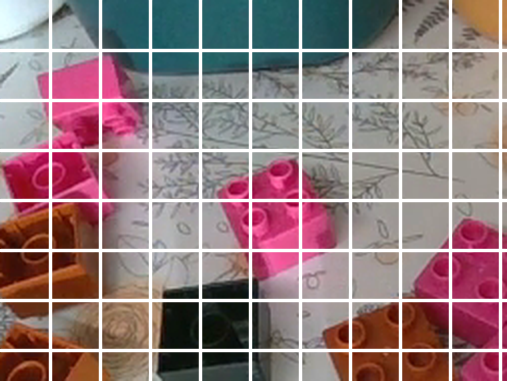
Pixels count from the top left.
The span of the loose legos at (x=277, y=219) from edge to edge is 3.1 cm.
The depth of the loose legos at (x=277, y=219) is 27.1 cm.
